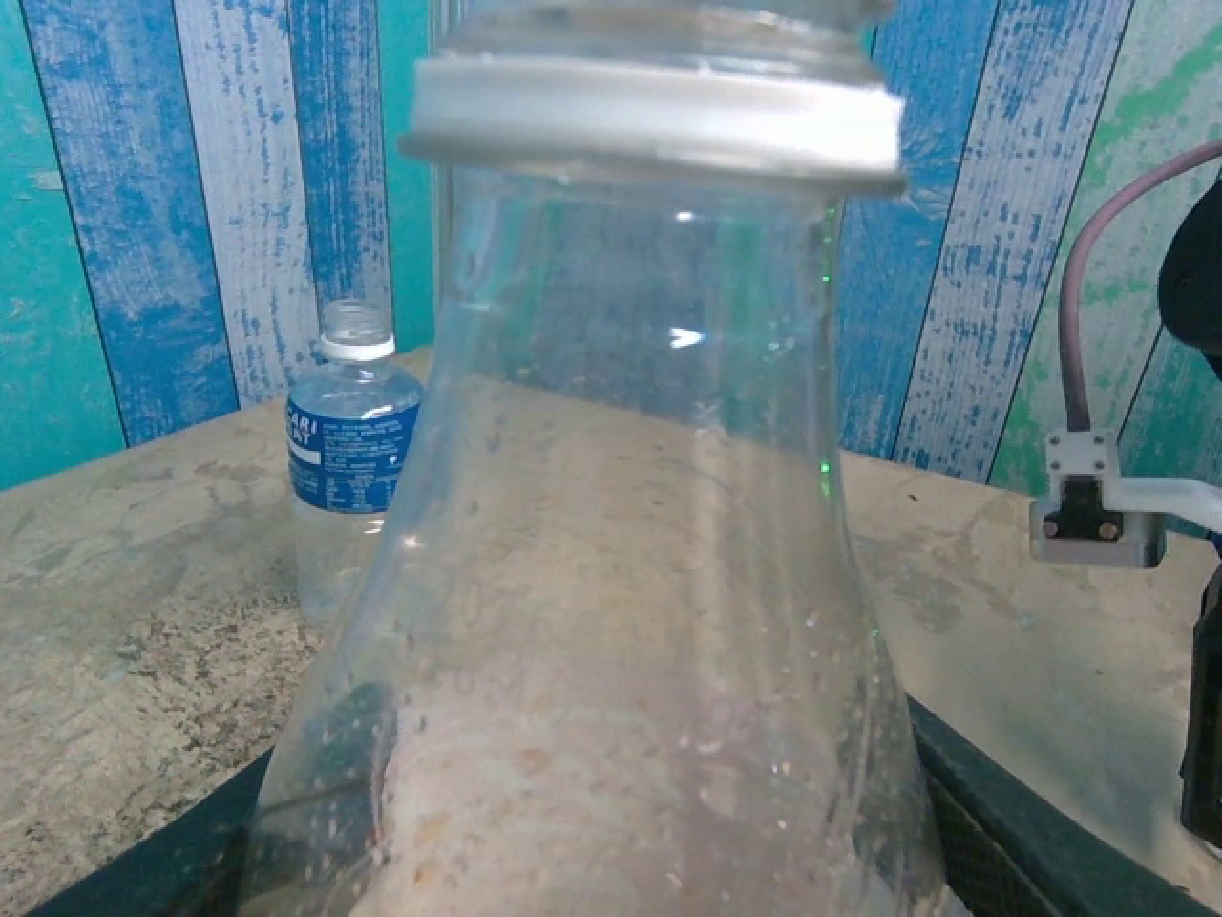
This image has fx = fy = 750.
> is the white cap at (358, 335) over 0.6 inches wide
yes
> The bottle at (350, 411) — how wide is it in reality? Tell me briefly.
1.9 inches, roughly.
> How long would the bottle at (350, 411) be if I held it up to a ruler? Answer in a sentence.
I'd say 5.4 inches.
